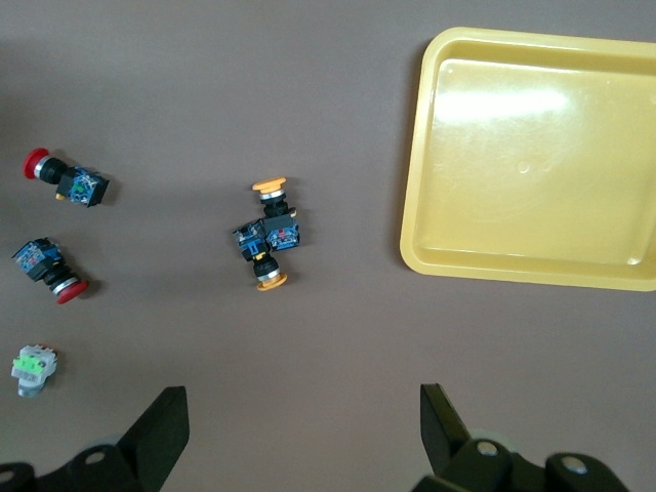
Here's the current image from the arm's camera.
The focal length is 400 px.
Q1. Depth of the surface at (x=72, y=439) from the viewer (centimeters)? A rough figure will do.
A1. 56

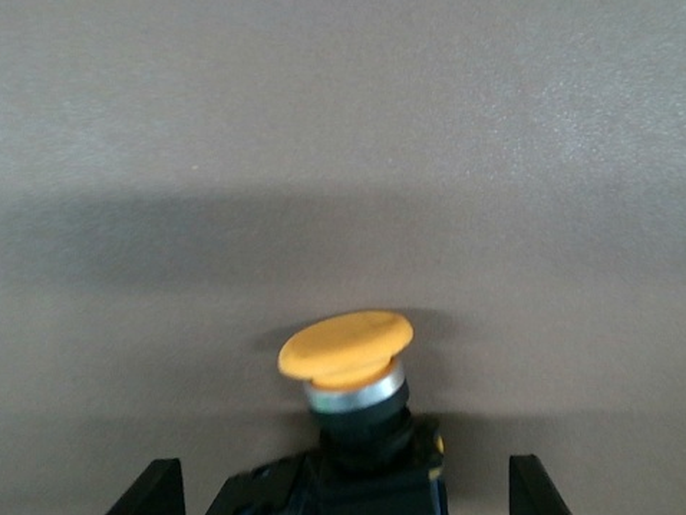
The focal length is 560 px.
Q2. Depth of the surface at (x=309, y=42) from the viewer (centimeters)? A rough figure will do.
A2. 17

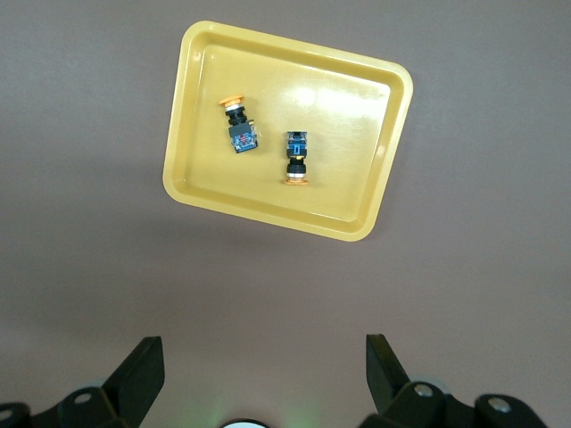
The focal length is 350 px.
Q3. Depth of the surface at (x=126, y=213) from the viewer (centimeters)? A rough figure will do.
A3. 58

